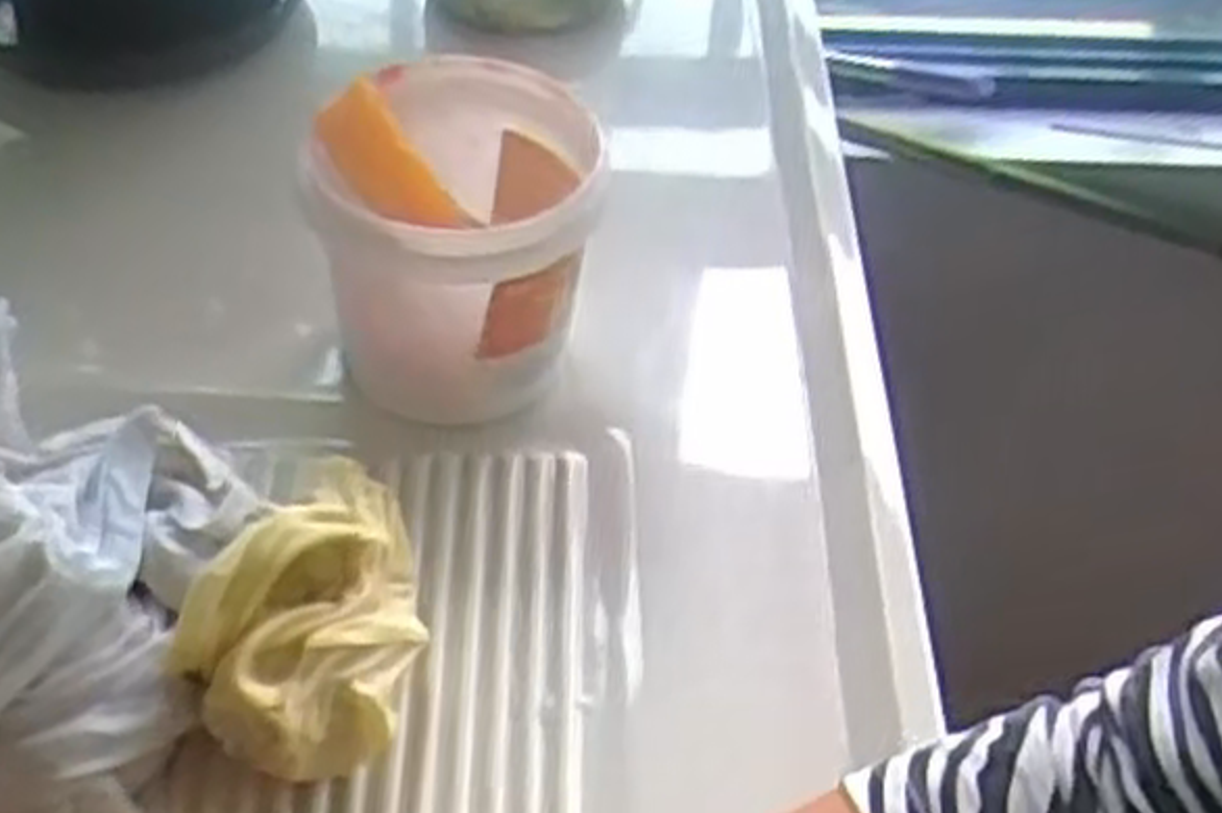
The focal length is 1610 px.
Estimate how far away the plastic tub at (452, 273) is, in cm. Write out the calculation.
Edges: (452, 54), (452, 425)
Physical size ~ 15.2 cm
Size in the image = 425 - 54 = 371 px
Depth = focal length * physical size / size in the image = 1610 * 15.2 / 371 = 66.0 cm
